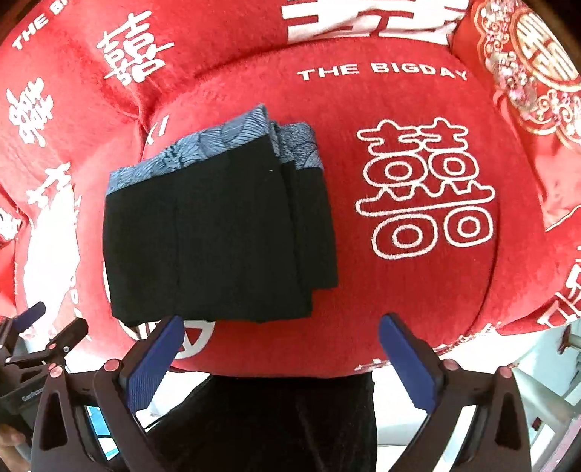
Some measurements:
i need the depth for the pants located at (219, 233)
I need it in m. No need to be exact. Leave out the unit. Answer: 0.20
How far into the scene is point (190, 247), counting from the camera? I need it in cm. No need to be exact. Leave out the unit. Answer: 20
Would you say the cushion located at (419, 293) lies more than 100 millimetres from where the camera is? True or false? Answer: true
